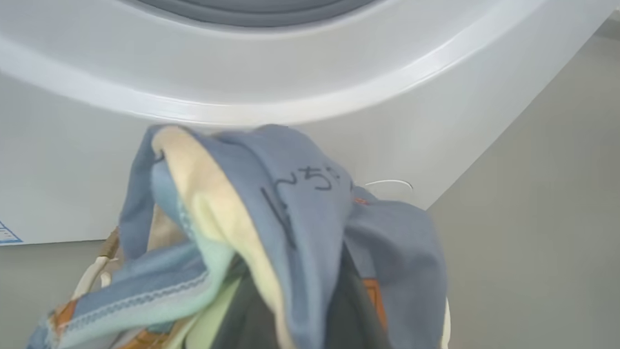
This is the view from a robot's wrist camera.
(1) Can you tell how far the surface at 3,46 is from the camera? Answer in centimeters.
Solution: 19.5 cm
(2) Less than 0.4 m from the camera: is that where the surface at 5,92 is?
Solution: yes
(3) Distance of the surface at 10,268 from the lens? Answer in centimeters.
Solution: 37.0 cm
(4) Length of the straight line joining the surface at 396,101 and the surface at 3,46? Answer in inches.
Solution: 11.1 in
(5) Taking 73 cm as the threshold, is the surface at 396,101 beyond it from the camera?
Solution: no
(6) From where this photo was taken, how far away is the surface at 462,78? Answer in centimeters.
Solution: 28.6 cm
